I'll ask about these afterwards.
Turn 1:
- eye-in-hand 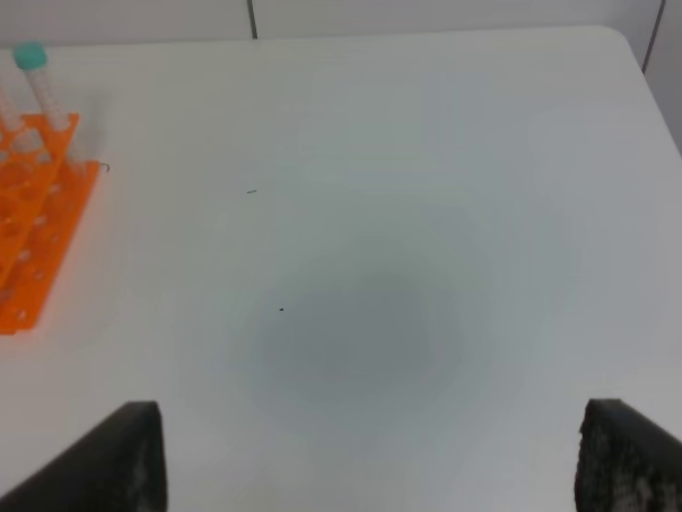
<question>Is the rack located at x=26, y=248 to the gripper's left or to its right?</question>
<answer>Left.</answer>
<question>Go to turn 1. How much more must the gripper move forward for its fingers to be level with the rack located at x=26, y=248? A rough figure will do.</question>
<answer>Around 14 inches forward.</answer>
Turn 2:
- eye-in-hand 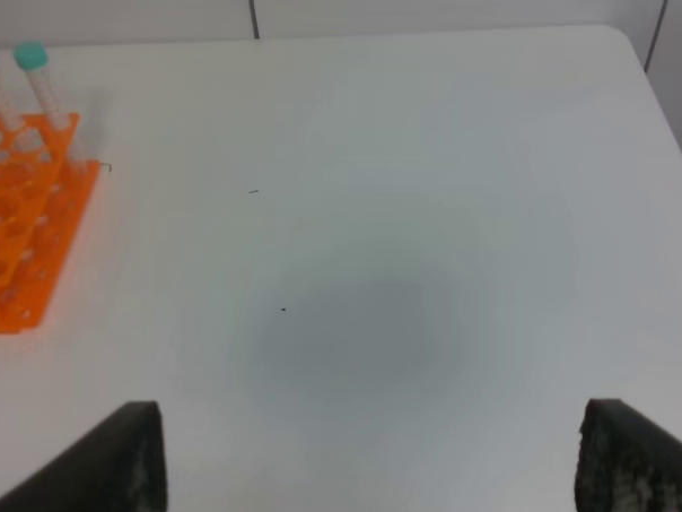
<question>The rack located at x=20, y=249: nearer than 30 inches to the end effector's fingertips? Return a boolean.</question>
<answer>true</answer>
